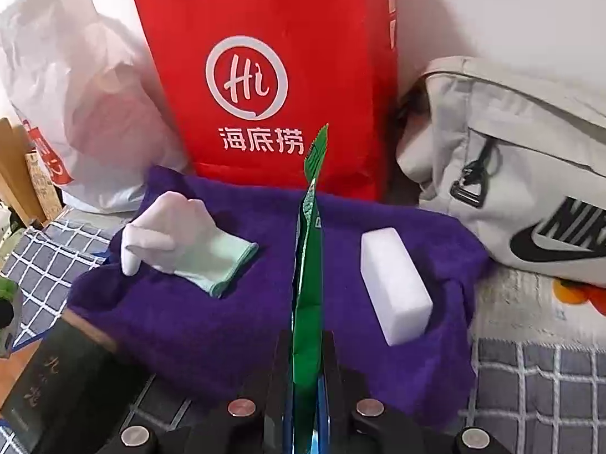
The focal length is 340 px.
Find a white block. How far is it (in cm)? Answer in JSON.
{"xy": [396, 284], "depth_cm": 23.7}
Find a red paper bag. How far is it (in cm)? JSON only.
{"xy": [265, 60], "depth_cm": 25.6}
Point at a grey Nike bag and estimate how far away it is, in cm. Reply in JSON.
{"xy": [565, 176], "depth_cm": 21.2}
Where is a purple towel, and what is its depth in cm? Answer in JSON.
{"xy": [199, 320], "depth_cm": 29.1}
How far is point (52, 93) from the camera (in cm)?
26.4
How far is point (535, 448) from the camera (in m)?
0.175
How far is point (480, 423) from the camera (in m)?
0.200
